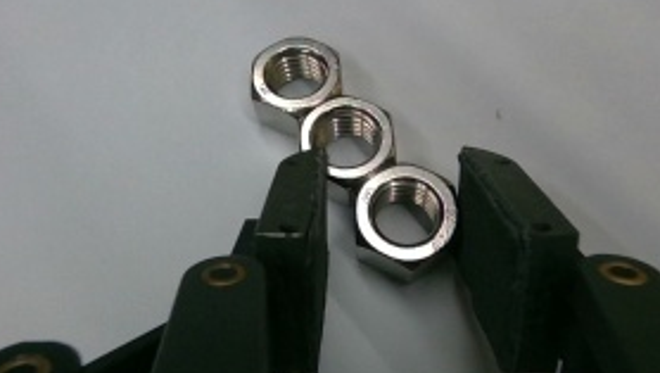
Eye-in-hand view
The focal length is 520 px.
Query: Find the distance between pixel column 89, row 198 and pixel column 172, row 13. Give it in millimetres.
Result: 57 mm
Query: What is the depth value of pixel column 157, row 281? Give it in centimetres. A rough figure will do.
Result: 11 cm
